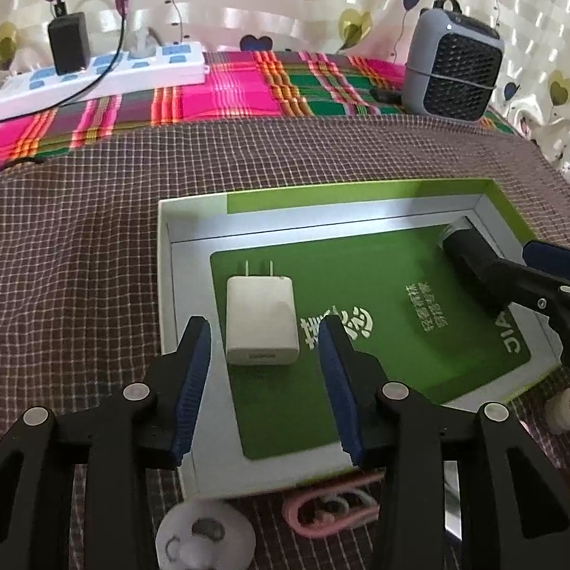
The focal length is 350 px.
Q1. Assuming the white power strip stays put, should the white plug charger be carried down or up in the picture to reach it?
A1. up

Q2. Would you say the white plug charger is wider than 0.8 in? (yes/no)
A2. yes

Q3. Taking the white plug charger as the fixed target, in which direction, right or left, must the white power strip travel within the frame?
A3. right

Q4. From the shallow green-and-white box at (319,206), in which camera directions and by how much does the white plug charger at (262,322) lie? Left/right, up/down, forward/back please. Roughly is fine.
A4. left: 1 in, then down: 2 in, then back: 2 in

